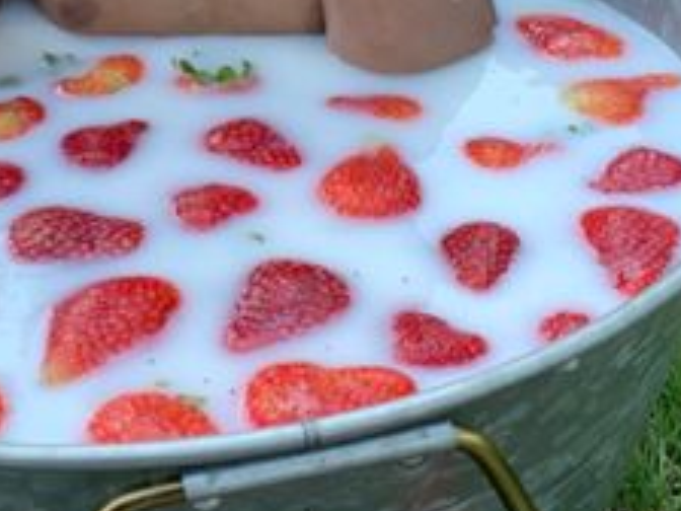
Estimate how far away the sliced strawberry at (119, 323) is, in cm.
48.3
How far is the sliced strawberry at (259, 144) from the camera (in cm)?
58.5
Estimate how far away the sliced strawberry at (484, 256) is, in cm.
51.5
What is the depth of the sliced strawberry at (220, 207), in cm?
54.8
